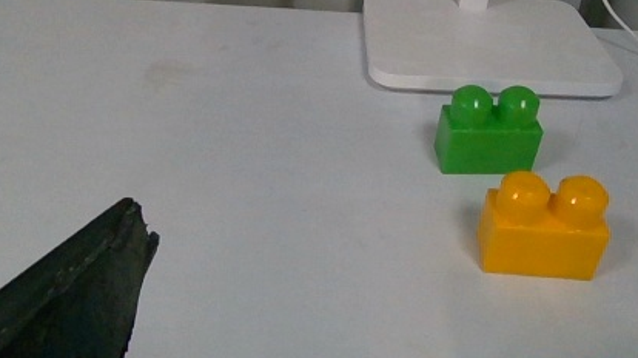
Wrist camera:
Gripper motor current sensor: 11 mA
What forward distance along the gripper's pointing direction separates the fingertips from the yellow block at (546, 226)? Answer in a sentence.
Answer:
The approach depth from the fingertips to the yellow block at (546, 226) is about 6.9 in.
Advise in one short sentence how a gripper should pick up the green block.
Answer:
Close the jaws on two opposite flat sides of its body and lift it straight up.
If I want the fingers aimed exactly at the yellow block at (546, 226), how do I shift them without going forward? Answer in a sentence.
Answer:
To point right at the yellow block at (546, 226), I need to shift 4.1 in to the right and 6.1 in down.
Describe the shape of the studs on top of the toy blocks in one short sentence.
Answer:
The studs are round, smooth knobs.
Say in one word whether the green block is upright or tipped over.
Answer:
Upright
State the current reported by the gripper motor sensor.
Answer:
11 mA
